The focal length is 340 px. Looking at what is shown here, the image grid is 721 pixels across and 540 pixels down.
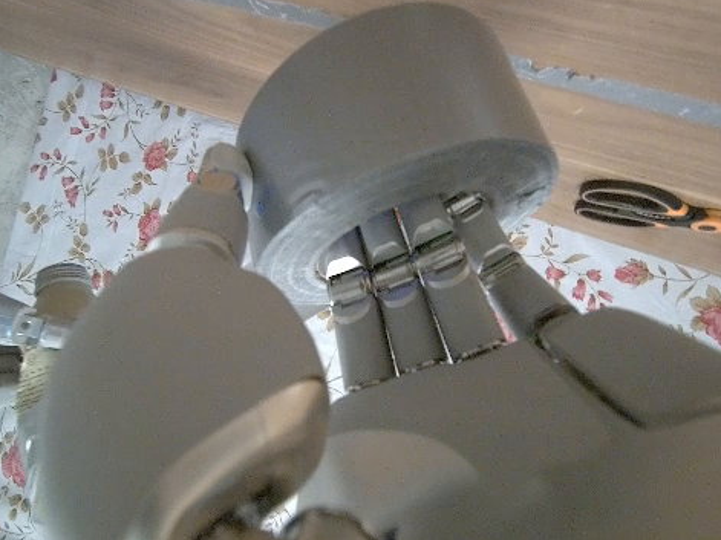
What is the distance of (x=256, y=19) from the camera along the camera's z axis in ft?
0.929

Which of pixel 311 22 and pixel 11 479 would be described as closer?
pixel 311 22

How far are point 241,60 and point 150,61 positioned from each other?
153 millimetres

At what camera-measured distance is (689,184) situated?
306mm

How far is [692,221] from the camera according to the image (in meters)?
0.346

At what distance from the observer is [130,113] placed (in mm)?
601

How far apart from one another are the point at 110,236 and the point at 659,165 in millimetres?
742

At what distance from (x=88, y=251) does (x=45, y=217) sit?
109 millimetres

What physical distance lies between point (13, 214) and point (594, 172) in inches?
35.64

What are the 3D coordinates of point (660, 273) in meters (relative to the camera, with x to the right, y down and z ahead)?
(0.422, 0.005, 0.499)

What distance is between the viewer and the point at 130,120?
1.966 feet

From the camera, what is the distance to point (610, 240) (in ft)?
1.555

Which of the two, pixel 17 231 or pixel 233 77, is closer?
pixel 233 77

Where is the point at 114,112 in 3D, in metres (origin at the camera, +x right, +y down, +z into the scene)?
(-0.446, -0.261, 0.604)

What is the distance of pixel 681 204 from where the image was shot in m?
0.334

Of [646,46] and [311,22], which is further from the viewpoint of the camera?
[311,22]

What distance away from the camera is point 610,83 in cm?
23.5
